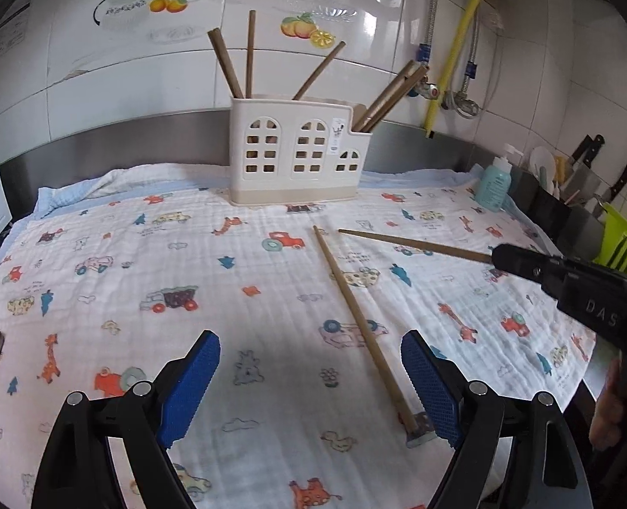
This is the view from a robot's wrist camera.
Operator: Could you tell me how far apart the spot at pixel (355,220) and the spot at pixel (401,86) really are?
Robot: Estimated: 19.3 cm.
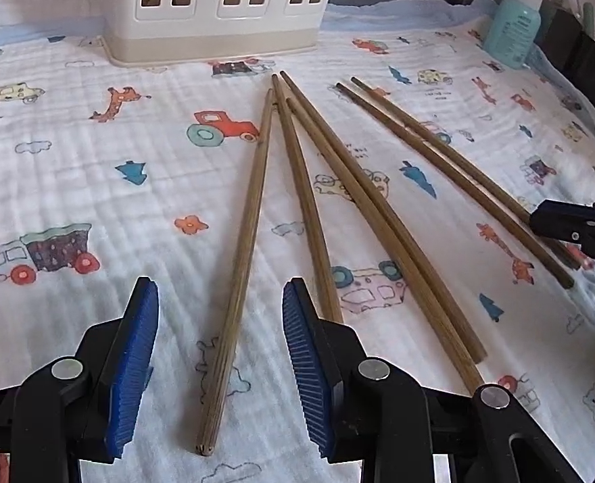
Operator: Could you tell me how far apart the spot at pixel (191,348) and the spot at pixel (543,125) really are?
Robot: Estimated: 43.5 cm.
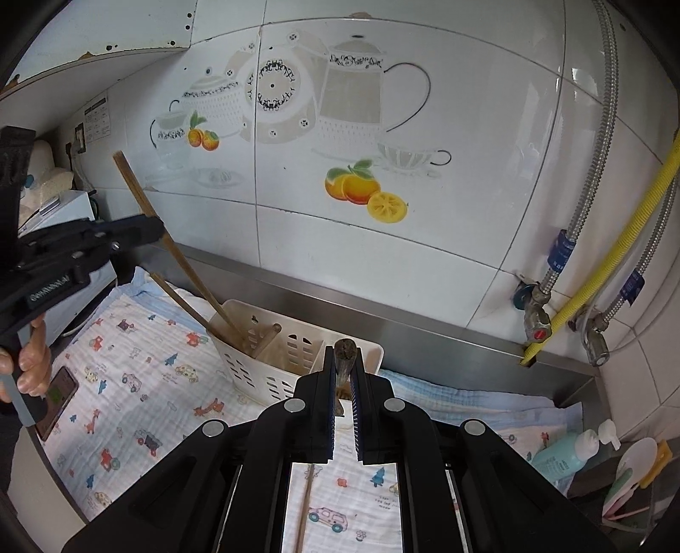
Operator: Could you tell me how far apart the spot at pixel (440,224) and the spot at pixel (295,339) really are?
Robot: Estimated: 21.8 cm.
